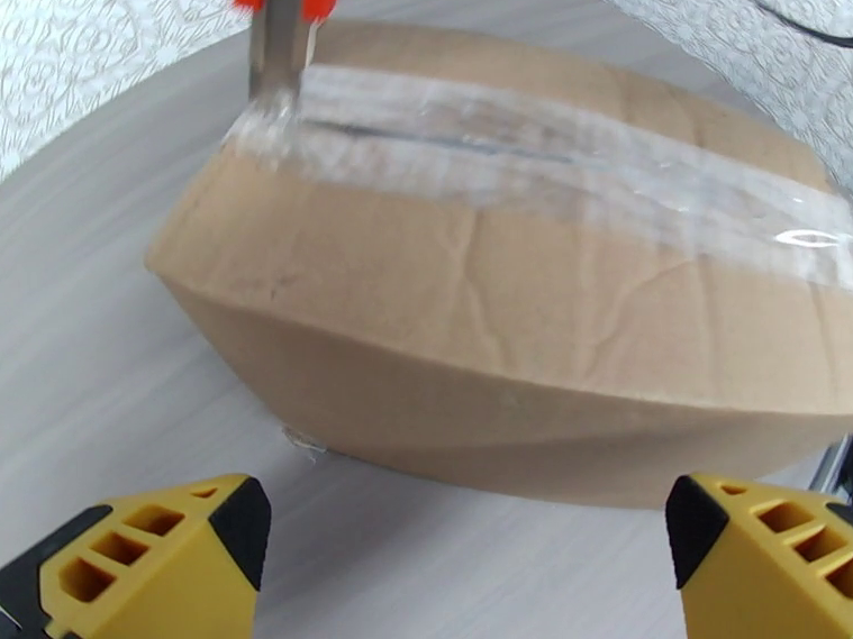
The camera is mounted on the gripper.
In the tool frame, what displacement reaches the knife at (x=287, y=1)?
Left by 1.8in / up by 4.1in / forward by 2.6in
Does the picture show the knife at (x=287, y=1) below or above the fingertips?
Above
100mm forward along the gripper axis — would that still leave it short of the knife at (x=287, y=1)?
Nope
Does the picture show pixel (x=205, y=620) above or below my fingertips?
Below
